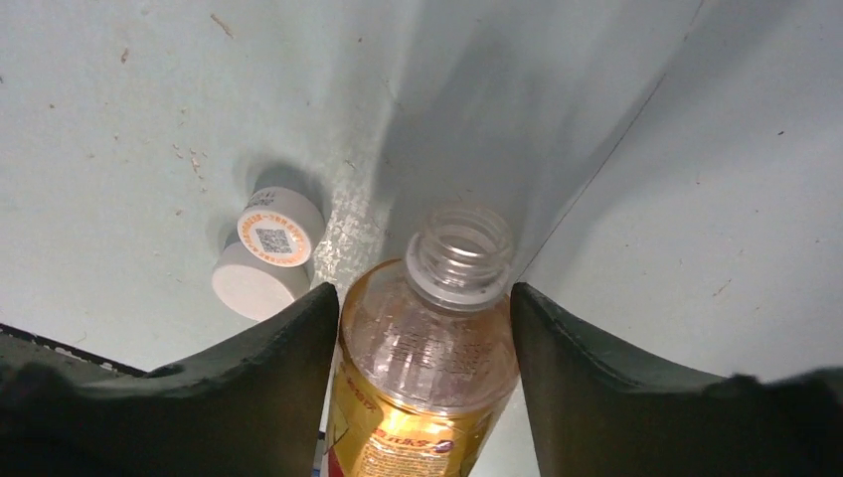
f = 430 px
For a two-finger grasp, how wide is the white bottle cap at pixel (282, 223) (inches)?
1.1 inches
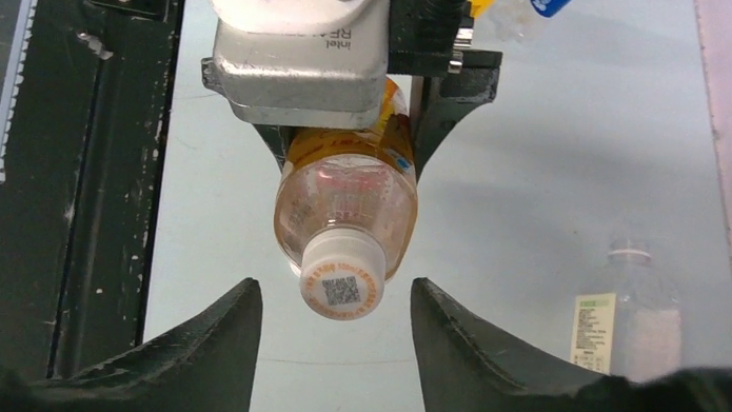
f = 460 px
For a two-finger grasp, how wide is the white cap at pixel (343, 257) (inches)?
1.2 inches
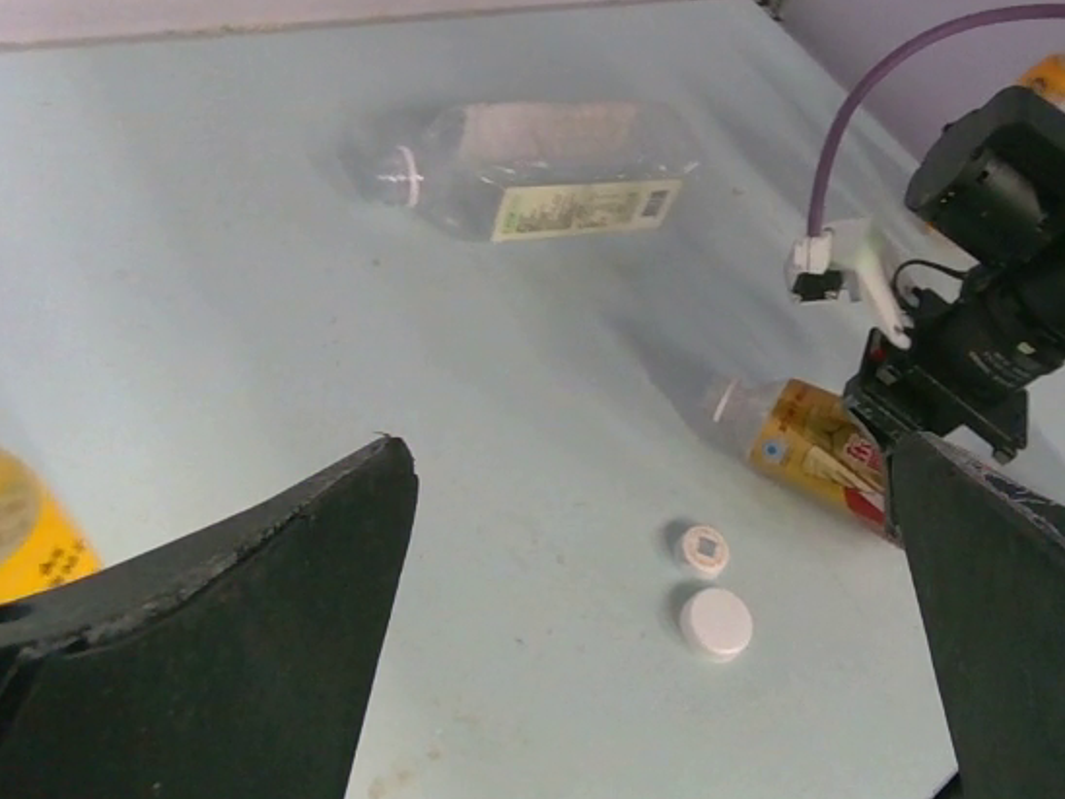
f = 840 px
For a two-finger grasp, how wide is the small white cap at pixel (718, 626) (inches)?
1.6 inches
